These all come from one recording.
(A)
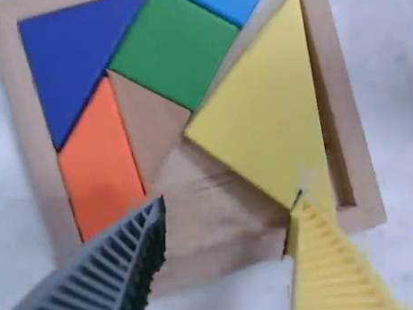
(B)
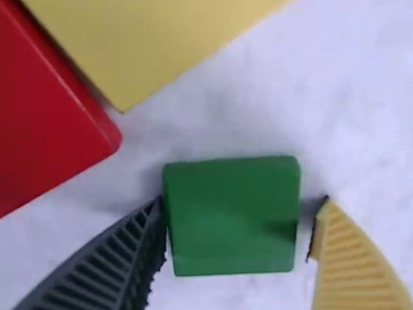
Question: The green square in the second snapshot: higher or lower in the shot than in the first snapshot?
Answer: lower

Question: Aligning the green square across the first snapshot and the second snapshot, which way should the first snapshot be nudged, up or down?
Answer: down

